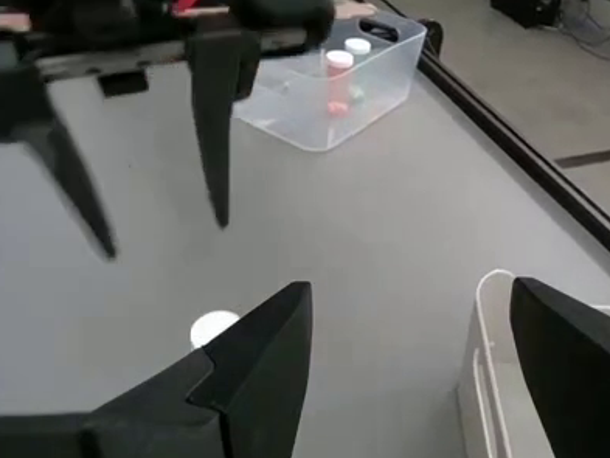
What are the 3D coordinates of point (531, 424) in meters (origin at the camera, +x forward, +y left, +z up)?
(0.278, -0.131, -0.113)

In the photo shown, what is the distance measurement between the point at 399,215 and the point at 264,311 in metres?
0.338

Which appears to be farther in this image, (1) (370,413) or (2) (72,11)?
(1) (370,413)

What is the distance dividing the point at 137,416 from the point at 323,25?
201mm

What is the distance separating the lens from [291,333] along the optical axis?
0.281 ft

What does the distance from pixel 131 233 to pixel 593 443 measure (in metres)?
0.366

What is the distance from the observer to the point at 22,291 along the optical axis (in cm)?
35.3

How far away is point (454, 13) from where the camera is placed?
129.97 inches

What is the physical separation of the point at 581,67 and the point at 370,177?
114.13 inches

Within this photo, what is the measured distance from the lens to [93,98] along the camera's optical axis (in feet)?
1.781

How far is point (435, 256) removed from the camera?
37.9cm

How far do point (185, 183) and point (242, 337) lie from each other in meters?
0.377

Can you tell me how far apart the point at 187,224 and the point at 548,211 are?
30.4cm

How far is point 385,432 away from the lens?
10.87 inches

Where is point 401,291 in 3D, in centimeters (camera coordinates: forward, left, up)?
(35.4, -6.9, -4.4)

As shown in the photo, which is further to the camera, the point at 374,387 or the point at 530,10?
the point at 530,10

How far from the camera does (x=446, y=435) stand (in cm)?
27.4

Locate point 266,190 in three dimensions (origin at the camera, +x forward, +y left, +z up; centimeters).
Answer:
(43.7, 3.1, 3.3)

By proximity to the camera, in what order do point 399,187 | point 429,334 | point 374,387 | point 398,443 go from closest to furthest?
point 398,443 → point 374,387 → point 429,334 → point 399,187

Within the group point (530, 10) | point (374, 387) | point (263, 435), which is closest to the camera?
point (263, 435)

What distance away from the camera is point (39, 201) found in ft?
1.378

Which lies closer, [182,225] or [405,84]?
[182,225]

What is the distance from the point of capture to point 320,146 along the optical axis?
47.7cm
